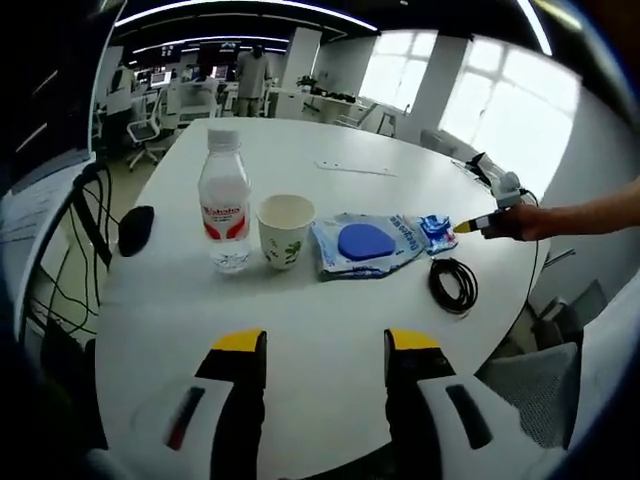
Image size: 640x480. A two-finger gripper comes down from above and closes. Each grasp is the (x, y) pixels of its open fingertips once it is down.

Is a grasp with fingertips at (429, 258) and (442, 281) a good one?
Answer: Yes

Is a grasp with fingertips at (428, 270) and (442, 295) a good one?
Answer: No

